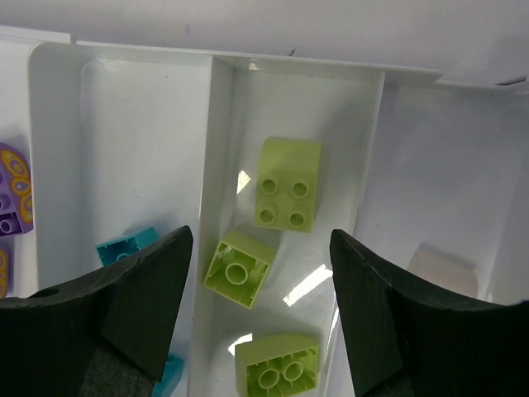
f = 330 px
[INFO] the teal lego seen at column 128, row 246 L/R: left
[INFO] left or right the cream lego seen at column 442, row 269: right
